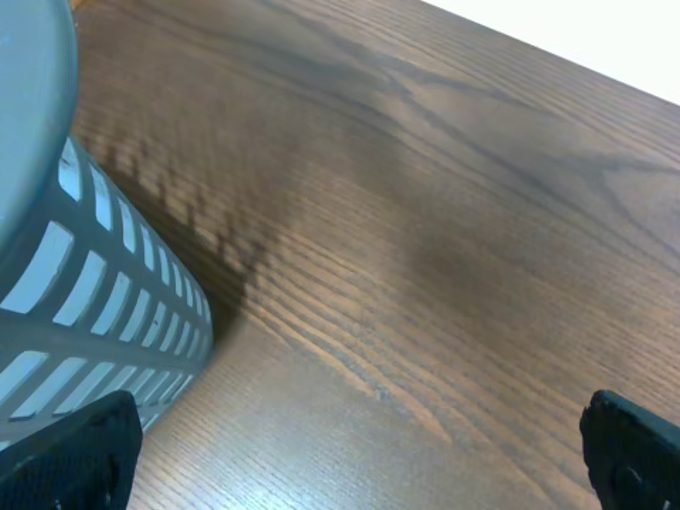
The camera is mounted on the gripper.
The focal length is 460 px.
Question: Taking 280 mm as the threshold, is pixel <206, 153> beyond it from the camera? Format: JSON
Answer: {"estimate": true}

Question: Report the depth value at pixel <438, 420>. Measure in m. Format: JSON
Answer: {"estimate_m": 0.327}

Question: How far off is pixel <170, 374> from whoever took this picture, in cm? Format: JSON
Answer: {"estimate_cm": 26.4}

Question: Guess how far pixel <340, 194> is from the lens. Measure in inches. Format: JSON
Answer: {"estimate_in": 15.4}

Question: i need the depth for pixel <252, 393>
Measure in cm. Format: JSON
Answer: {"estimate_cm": 34.3}

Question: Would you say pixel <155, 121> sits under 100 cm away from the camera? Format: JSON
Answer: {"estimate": true}

